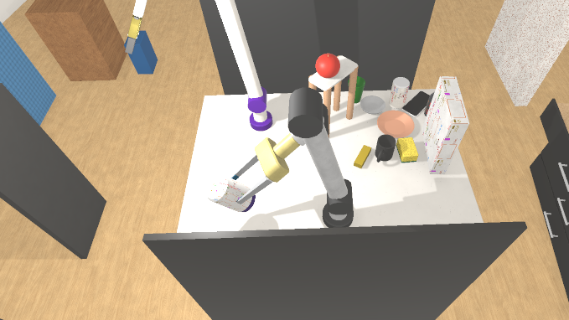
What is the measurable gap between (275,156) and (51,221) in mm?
1338

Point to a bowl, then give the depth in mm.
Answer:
[372,105], 1540 mm

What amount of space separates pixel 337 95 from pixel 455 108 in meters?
0.47

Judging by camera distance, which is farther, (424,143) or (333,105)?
(333,105)

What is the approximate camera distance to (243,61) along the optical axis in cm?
124.3

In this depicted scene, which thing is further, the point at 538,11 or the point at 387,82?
the point at 538,11

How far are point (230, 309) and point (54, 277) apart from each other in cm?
107.8

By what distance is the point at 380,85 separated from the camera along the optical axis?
201.2cm

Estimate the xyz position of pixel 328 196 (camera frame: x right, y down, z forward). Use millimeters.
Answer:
(135, 110, 1121)

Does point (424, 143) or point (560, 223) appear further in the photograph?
point (560, 223)

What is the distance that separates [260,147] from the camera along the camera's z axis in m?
1.10

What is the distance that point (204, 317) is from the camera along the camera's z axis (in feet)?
6.09

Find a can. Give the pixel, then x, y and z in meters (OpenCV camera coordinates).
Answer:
(399, 92), at (0.455, -0.268, 1.447)

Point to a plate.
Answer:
(395,123)

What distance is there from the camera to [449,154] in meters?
1.22

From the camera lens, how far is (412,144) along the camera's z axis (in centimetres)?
135.7

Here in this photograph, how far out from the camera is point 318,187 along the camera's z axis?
52.09 inches

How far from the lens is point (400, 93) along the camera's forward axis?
4.755ft

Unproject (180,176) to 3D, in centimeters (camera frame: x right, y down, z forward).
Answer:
(-64.4, 10.1, 237.5)

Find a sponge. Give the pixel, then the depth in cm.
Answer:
(406,150), 134.2 cm

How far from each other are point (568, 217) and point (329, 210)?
1470 millimetres
